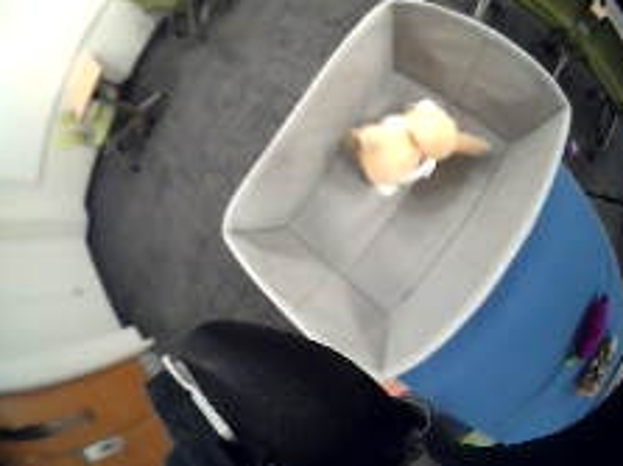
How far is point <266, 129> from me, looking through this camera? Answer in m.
1.153 metres

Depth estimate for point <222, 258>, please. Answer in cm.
134.0 centimetres

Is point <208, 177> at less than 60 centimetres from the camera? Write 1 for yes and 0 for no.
0

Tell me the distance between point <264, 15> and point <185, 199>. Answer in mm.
1579 millimetres

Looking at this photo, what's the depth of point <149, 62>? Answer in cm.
142.9 centimetres

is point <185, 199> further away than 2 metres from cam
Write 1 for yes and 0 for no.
0

